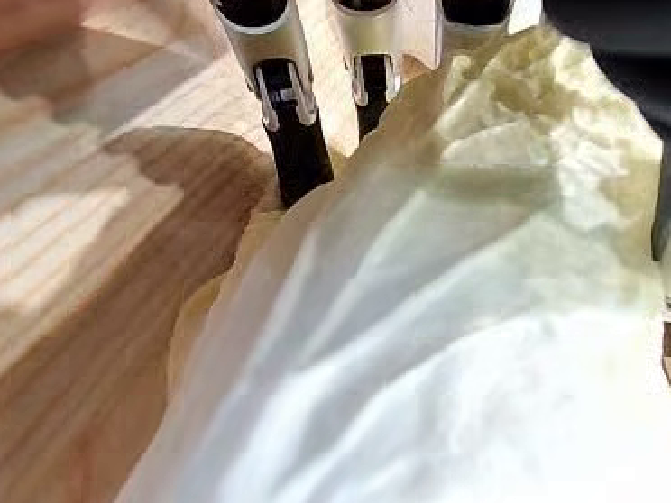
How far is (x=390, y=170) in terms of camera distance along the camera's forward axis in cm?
10.7

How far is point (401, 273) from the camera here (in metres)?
0.092

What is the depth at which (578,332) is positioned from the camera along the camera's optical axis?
3.34 inches

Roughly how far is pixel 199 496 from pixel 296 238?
0.047m

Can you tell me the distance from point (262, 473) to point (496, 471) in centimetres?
3.3

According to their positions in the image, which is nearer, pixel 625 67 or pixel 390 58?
pixel 625 67

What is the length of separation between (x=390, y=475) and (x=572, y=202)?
0.060 metres

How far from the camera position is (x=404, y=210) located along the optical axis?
3.90 inches

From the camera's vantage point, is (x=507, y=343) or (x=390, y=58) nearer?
(x=507, y=343)

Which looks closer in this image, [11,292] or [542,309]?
[542,309]

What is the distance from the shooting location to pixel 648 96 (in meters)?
0.059

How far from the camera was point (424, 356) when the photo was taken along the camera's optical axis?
0.084 m

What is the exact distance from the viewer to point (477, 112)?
109mm

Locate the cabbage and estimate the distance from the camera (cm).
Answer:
(435, 415), 7.9 cm

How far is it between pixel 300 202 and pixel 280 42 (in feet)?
0.140

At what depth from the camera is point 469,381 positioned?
81 millimetres

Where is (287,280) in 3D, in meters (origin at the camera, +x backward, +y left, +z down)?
(-0.100, 0.008, 0.005)

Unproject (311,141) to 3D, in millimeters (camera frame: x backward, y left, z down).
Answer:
(-159, 6, -31)
